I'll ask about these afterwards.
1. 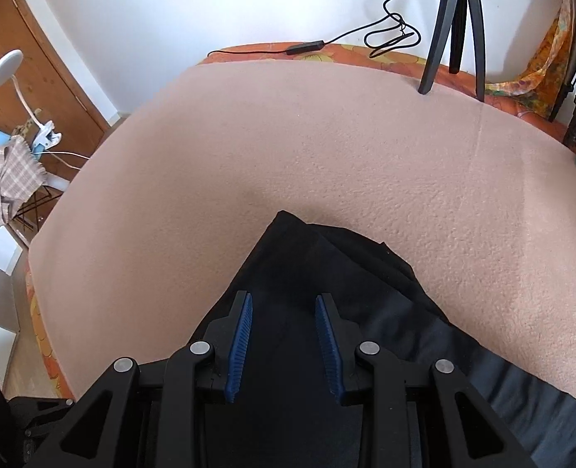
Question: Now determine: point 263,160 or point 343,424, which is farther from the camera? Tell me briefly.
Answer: Point 263,160 is more distant.

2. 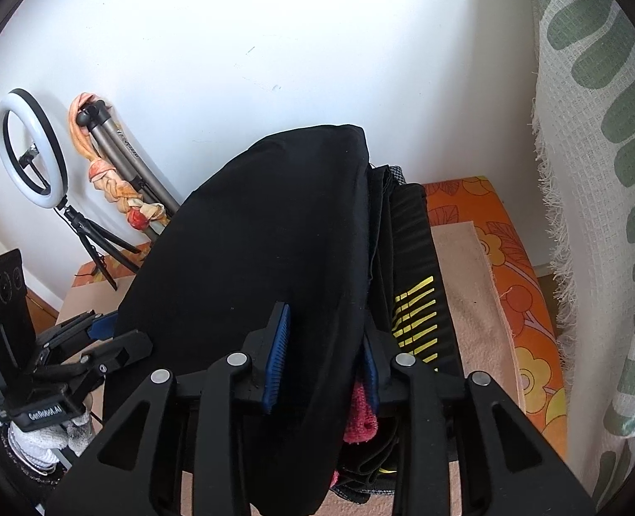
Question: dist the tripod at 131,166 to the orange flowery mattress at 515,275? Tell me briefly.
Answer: Somewhere around 0.471 metres.

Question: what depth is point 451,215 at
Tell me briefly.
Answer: Around 0.286 metres.

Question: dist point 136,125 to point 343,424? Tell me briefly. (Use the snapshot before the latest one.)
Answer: The distance is about 0.474 metres.

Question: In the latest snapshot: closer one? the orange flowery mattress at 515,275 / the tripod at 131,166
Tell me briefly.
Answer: The orange flowery mattress is nearer.

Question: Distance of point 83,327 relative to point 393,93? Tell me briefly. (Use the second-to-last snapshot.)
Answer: The distance is about 0.413 metres.

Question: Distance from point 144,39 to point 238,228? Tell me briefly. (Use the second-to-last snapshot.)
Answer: Estimated: 0.757 metres.

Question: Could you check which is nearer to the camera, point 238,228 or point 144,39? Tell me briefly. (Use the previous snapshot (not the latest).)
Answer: Point 238,228 is closest.

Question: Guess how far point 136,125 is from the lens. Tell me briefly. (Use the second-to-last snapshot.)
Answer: Maybe 0.356 metres.

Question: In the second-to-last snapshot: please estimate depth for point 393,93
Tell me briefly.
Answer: 0.241 metres from the camera.

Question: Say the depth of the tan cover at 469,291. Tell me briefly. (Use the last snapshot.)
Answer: The camera is 0.221 metres from the tan cover at 469,291.

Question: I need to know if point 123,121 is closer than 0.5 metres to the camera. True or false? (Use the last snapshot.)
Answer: True

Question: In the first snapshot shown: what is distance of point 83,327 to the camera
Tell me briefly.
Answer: The depth is 0.186 metres.

